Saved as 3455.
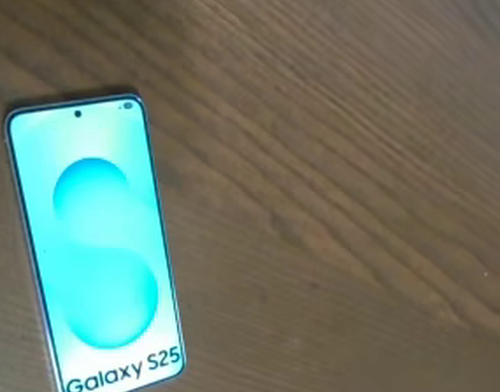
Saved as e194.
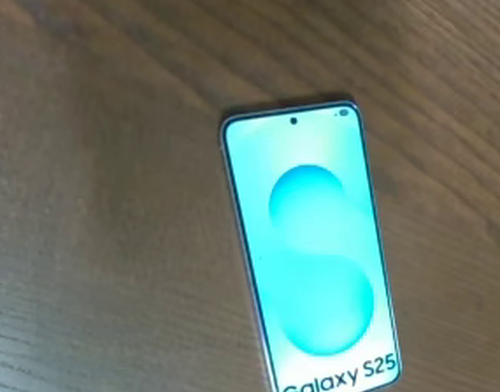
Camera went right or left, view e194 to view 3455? right
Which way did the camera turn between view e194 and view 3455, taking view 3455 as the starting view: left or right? left
